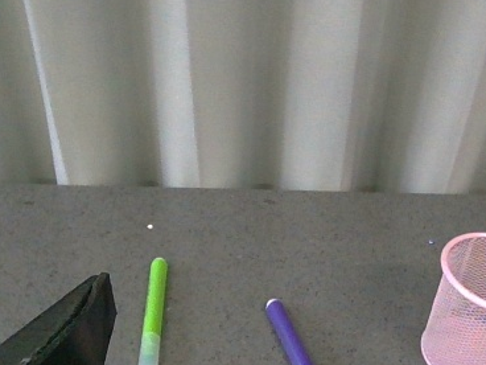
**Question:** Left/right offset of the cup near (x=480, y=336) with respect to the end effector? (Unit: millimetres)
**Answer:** Just about 139 mm to the right.

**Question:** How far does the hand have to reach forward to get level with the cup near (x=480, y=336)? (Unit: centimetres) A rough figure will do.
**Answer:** About 19 cm.

